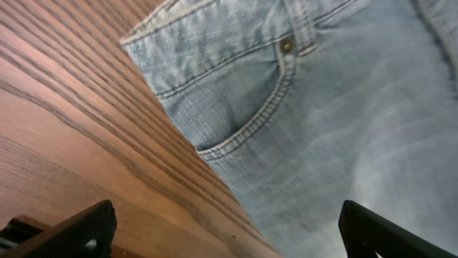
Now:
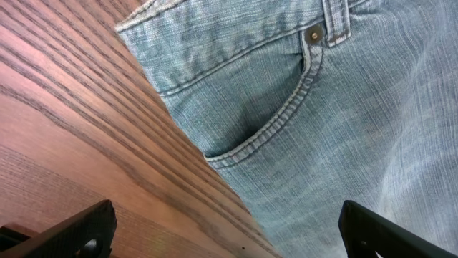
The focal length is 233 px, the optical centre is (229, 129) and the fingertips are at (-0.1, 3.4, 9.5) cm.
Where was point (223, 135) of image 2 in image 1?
[212, 131]
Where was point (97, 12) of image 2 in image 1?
[103, 26]
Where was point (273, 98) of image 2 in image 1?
[255, 99]
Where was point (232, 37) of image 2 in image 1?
[218, 48]
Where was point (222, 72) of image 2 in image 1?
[210, 77]
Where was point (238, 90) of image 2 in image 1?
[225, 92]
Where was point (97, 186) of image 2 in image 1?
[101, 180]
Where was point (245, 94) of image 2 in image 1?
[230, 96]
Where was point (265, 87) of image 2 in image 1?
[248, 89]
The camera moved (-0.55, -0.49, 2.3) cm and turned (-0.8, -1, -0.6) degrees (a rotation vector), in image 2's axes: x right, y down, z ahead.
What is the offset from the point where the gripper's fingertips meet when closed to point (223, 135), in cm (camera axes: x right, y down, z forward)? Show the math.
Match in image 1: (212, 131)
Lens distortion: small
With the camera's turn undone = (212, 131) rotated by (0.8, 1, 0.6) degrees = (216, 128)
Shift in x = 216 - 223 = -7 px, too small to triangulate
Depth by eye ~ 15.7 cm
Right of the camera = (x - centre x) * depth / focal length = (223 - 229) * 15.7 / 233 = -0.4 cm
Down from the camera = (y - centre y) * depth / focal length = (135 - 129) * 15.7 / 233 = 0.4 cm
Offset = (right, down, depth) - fingertips = (-0.4, 0.4, 15.7) - (-0.1, 3.4, 9.5) = (-0.3, -3.0, 6.2) cm
Between the fingers? no
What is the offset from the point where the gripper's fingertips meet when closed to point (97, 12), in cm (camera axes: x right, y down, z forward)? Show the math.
Match in image 1: (103, 26)
Lens distortion: small
With the camera's turn undone = (103, 26) rotated by (0.8, 1, 0.6) degrees = (109, 22)
Shift in x = 109 - 97 = 12 px
Pixels from centre = 109 - 229 = -120 px
Depth = (focal length * move right - pixels from centre * move ahead) / shift = (233 * (-0.55) - (-120) * 2.3) / 12 = (-128.15 - (-276)) / 12 = 147.85 / 12 = 12.3 cm
Right of the camera = (x - centre x) * depth / focal length = (97 - 229) * 12.3 / 233 = -7.0 cm
Down from the camera = (y - centre y) * depth / focal length = (12 - 129) * 12.3 / 233 = -6.2 cm
Offset = (right, down, depth) - fingertips = (-7.0, -6.2, 12.3) - (-0.1, 3.4, 9.5) = (-6.9, -9.6, 2.8) cm
Between the fingers? no
